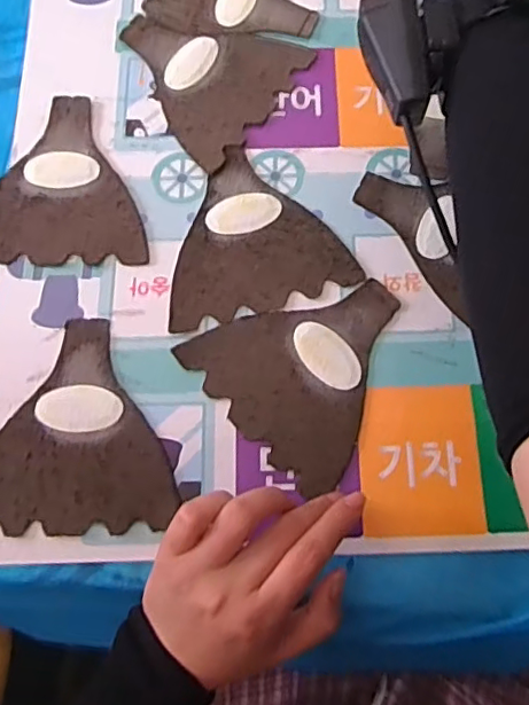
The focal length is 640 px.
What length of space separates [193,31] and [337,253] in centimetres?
20.8

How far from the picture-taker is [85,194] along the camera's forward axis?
0.432 metres

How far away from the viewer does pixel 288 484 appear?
37.8 centimetres

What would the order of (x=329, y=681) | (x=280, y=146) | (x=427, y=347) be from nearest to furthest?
(x=427, y=347)
(x=280, y=146)
(x=329, y=681)

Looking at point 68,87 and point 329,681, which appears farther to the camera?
point 329,681

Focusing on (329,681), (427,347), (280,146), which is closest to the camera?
(427,347)

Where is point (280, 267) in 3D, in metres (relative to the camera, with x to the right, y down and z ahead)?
(0.011, -0.056, 0.412)

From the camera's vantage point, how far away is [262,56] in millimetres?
454

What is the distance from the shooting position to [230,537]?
31.7 centimetres

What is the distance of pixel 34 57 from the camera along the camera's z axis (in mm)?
463

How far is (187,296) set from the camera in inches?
16.11

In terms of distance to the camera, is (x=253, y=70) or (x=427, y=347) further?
(x=253, y=70)

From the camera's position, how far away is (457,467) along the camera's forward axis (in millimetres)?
376

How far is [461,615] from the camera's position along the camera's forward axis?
35.9 centimetres

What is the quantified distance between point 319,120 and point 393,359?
18.1 cm

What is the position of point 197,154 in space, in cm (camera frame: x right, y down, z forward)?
(-4.6, -13.8, 43.4)

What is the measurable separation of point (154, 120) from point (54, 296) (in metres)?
0.144

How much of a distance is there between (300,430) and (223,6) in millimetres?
325

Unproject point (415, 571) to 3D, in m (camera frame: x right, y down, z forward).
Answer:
(0.086, 0.123, 0.367)

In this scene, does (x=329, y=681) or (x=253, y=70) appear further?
(x=329, y=681)

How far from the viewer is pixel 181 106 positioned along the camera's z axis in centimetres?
44.6

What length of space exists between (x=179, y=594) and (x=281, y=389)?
0.127 metres

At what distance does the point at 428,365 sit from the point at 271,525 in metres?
0.141
